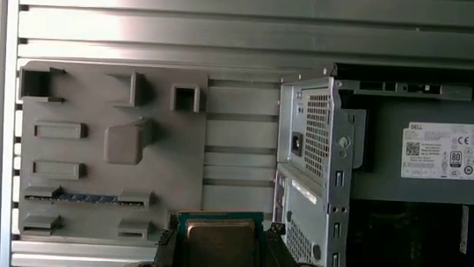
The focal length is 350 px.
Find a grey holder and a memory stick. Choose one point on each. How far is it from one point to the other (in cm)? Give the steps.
Grey holder: pixel (113, 150), depth ~ 27.5 cm
Memory stick: pixel (87, 197), depth ~ 41.2 cm
Difference in the image plane ~ 9.8 cm
Depth difference = 41.2 - 27.5 = 13.7 cm
Total distance = sqrt(difference in the image plane**2 + depth difference**2) = sqrt(9.8**2 + 13.7**2) = 16.8 cm
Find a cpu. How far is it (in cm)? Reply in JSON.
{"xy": [220, 254], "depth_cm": 15.1}
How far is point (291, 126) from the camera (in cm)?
40.3
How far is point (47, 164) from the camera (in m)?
0.40
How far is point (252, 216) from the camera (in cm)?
15.6
